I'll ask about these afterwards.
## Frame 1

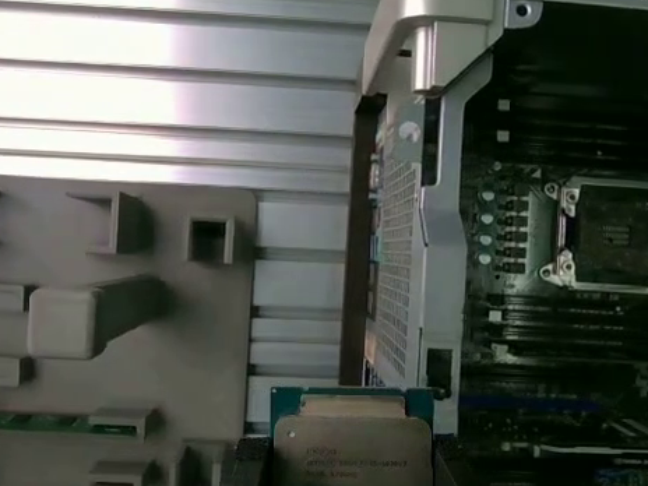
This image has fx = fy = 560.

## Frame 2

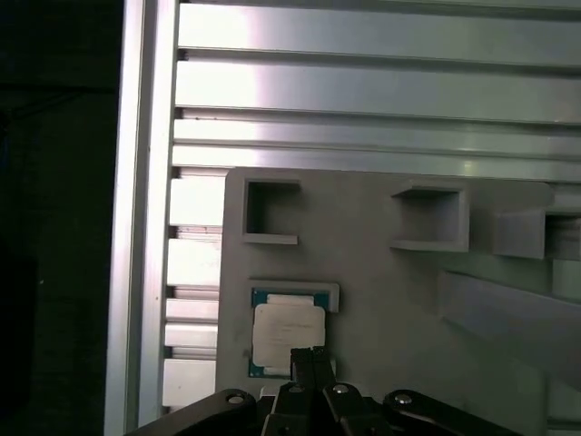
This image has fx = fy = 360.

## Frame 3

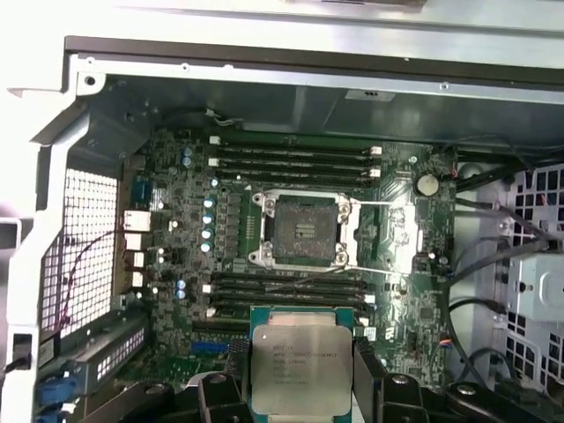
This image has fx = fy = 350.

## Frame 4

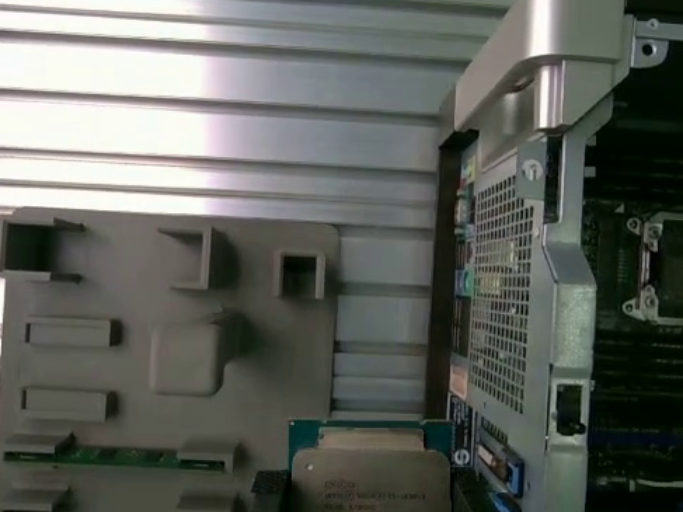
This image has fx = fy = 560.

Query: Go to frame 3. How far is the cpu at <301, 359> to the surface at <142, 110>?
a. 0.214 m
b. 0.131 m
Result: a
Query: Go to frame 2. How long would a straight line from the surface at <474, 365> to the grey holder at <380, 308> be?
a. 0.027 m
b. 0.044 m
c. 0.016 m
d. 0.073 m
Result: d
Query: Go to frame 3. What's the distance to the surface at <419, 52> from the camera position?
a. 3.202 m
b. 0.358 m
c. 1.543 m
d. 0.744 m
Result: b
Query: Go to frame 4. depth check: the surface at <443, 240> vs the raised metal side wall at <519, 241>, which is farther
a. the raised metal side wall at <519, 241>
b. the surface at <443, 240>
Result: b
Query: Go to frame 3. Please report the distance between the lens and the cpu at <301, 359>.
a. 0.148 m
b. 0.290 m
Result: a
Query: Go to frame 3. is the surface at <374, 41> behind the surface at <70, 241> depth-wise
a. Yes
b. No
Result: a
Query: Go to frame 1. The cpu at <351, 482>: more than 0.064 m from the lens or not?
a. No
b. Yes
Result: b
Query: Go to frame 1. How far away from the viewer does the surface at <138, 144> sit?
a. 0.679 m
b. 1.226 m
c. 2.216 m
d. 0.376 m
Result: d
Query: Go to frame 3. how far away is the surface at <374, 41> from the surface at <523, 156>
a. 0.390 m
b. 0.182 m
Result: b
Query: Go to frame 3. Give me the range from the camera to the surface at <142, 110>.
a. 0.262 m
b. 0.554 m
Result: a
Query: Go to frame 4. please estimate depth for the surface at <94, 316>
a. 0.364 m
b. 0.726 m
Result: a
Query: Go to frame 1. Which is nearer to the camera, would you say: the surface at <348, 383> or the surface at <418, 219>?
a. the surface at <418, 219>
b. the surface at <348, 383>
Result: a
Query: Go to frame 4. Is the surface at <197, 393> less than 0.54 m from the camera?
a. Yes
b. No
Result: a
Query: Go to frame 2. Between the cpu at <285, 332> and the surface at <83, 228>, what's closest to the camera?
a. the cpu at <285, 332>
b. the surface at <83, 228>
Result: a
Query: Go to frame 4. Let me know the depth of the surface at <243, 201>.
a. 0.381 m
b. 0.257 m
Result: a
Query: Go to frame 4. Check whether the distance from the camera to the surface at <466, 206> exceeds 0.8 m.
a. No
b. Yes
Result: a
